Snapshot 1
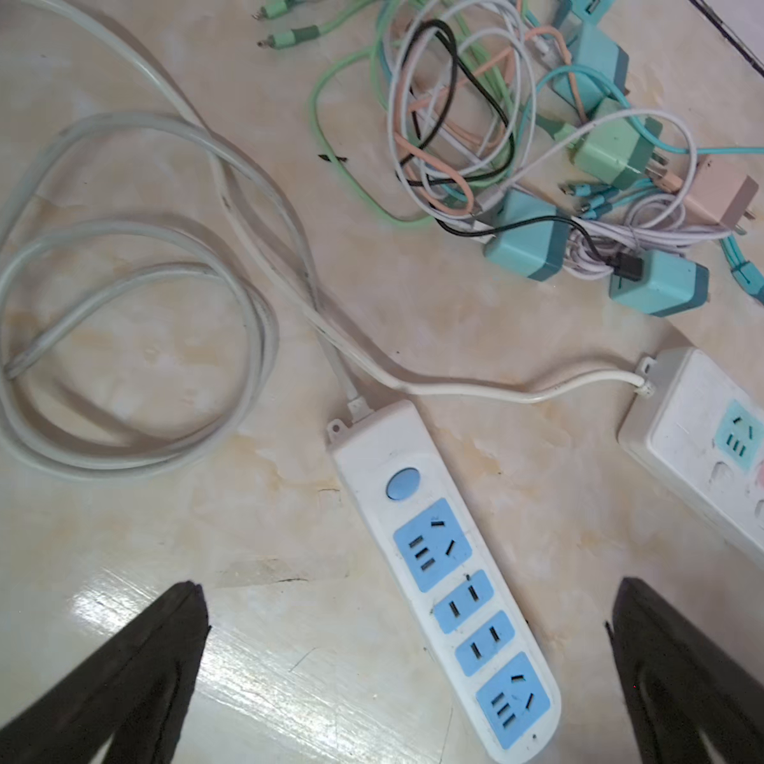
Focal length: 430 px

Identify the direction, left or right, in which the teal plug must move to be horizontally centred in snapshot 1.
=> Left.
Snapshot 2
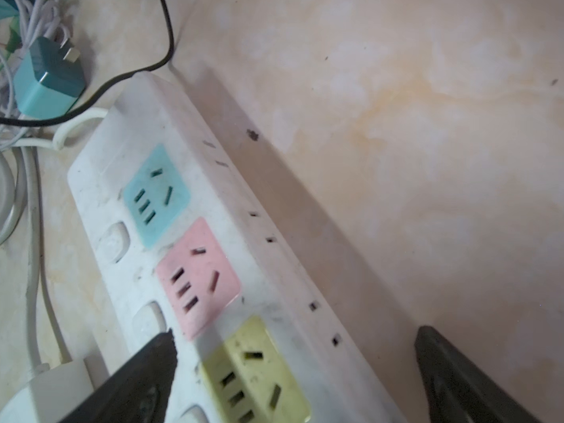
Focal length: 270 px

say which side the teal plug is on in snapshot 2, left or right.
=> Left.
